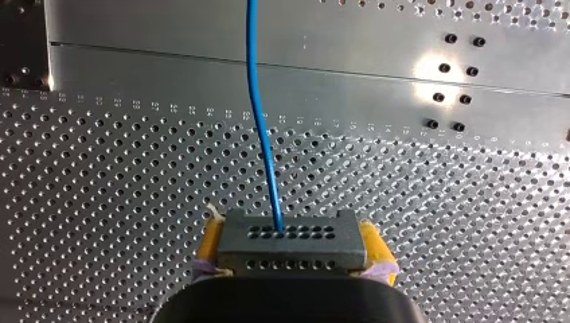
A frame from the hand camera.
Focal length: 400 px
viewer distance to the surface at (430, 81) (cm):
43.8
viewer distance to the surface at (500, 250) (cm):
50.1
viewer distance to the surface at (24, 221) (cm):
48.3
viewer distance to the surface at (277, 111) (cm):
44.5
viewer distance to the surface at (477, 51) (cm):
42.7
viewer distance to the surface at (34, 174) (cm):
46.6
